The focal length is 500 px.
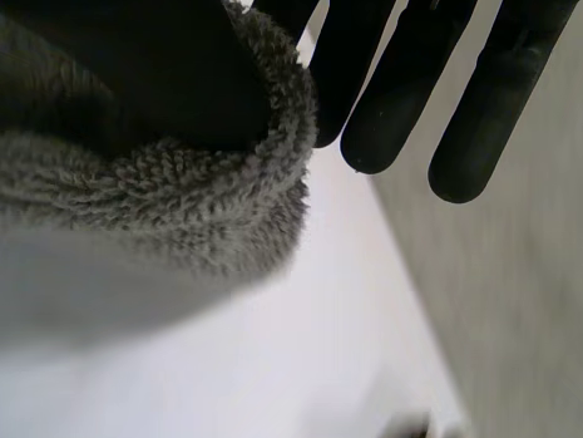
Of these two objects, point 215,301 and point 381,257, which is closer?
point 215,301

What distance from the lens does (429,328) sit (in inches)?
25.09

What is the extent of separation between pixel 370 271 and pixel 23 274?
14.72 inches

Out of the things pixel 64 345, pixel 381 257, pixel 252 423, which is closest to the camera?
pixel 64 345

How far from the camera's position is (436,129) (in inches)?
24.54

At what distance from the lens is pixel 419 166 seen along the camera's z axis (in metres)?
0.639

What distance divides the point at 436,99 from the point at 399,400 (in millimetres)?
367

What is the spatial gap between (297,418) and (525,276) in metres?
0.405

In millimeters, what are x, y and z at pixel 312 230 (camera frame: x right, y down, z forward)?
(19, 9, 433)

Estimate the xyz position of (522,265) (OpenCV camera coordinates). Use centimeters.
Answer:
(28.2, 5.7, 59.8)

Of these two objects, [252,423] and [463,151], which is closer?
[463,151]

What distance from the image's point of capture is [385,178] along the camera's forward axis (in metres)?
0.661

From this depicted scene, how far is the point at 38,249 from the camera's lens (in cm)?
20.8

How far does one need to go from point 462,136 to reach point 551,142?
0.522 metres

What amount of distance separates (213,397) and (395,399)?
0.796 ft

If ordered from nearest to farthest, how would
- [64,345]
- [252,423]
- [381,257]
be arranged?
[64,345] < [252,423] < [381,257]

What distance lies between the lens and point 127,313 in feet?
0.768

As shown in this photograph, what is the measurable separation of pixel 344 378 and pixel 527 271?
0.333 meters

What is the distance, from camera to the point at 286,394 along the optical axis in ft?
1.029

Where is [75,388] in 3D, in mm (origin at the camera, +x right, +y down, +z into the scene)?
(-85, 66, 201)

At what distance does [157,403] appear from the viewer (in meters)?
0.231

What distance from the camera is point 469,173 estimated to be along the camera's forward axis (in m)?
0.122

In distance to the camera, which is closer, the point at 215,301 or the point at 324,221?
the point at 215,301
